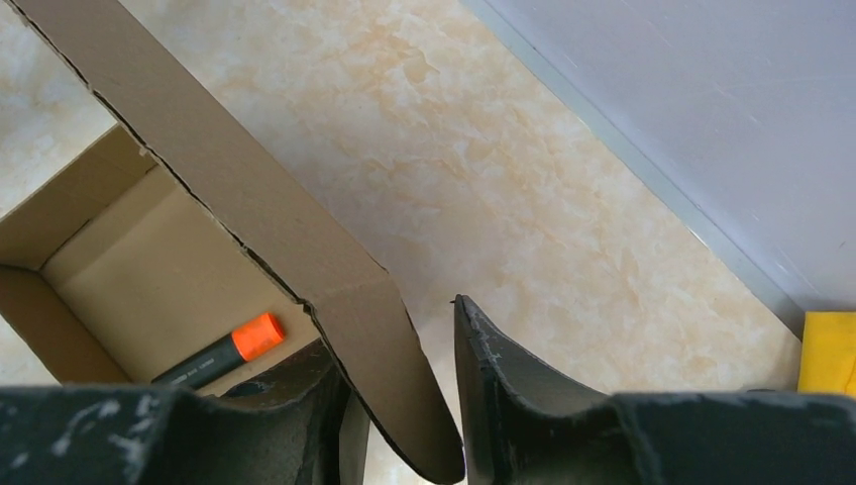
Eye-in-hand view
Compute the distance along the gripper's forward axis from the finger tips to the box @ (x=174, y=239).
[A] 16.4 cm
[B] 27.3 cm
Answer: A
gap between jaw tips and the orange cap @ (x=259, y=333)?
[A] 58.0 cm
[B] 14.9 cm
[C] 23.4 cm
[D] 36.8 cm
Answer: C
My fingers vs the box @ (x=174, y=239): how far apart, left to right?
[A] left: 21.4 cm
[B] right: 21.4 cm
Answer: A
